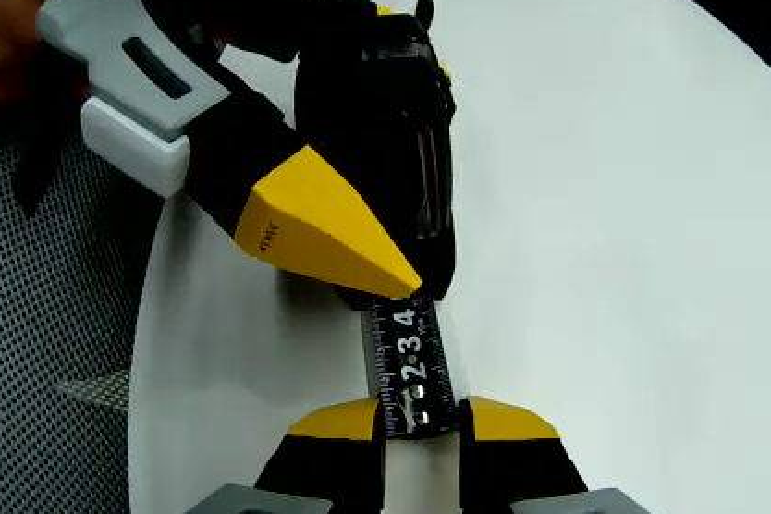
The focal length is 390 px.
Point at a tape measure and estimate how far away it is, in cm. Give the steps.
Position in the image: (405, 350)
Edge pixels: (374, 374), (445, 358)
Span in pixels = sqrt((445 - 374)^2 + (374 - 358)^2) = 73 px
Physical span ≈ 2.3 cm
Depth = focal length * physical span / span in pixels = 390 * 2.3 / 73 = 12.3 cm
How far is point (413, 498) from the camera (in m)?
0.109
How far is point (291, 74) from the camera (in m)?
0.263
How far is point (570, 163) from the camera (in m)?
0.192
